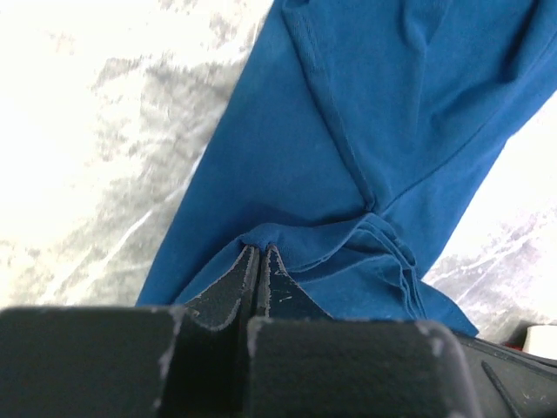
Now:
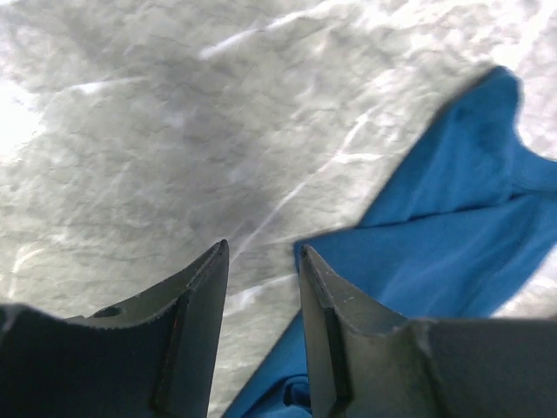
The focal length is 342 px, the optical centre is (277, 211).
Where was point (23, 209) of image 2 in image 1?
out of view
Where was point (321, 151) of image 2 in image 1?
[164, 180]
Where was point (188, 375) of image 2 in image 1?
on the gripper
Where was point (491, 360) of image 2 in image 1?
on the gripper
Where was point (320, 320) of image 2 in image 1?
on the gripper
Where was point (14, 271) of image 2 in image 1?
out of view
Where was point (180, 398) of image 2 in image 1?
on the gripper
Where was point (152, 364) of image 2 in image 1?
on the gripper
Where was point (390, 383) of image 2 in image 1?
on the gripper
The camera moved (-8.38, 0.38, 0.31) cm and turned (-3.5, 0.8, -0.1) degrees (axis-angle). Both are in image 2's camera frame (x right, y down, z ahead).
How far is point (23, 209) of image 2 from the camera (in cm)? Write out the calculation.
In image 1: out of view, so can't triangulate
Depth ≈ 12.9 cm
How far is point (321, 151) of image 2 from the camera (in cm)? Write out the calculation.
In image 1: (164, 180)
Lens distortion: small
Corrected for the turn = (164, 180) rotated by (3.5, -0.8, 0.1) degrees = (158, 158)
Parallax in x = 158 − 321 = -163 px
Pixels from centre = 158 − 277 = -119 px
Depth = (focal length × move right − pixels from centre × move ahead) / parallax = (342 × (-8.38) − (-119) × 0.31) / (-163) = (-2865.96 − (-36.89)) / (-163) = -2829.07 / (-163) = 17.4 cm
